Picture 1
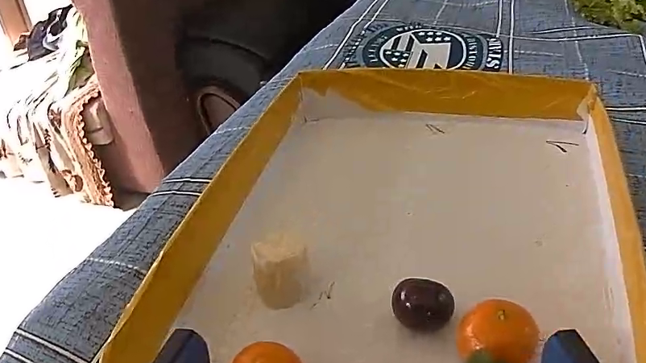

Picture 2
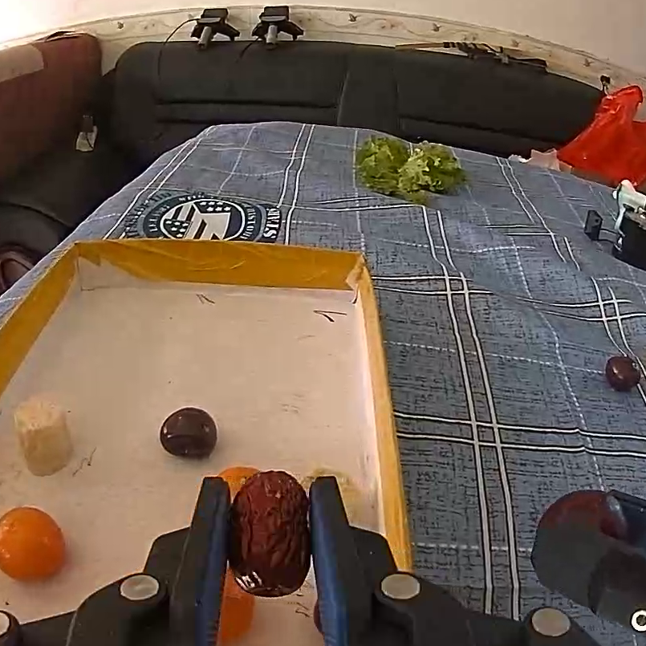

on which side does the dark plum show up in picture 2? left
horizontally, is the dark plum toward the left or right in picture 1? right
